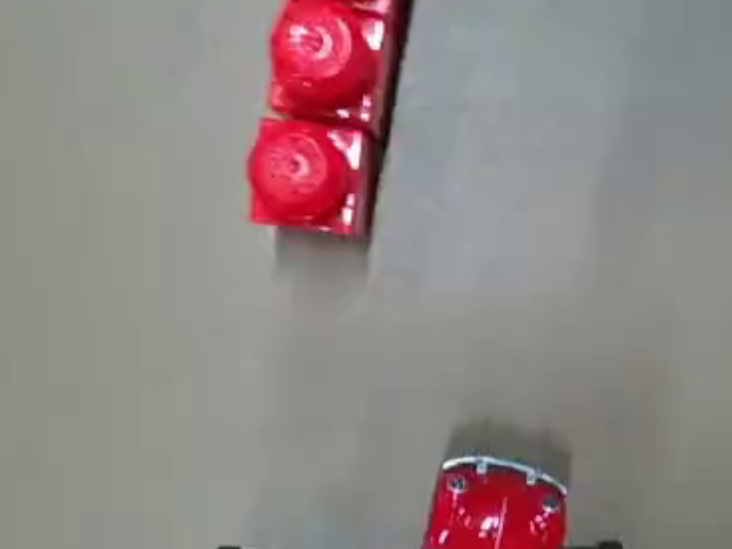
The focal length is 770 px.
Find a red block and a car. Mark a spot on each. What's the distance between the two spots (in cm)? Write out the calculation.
Red block: at (310, 170), depth ≈ 20.6 cm
Car: at (495, 520), depth ≈ 24.1 cm
Offset across the image ≈ 11.4 cm
Depth offset = 24.1 − 20.6 = 3.5 cm
Straight-line distance = √(offset across the image² + depth offset²) = √(11.4² + 3.5²) = 11.9 cm
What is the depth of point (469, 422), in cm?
26.9
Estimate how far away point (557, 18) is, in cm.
25.8
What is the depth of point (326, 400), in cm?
26.7
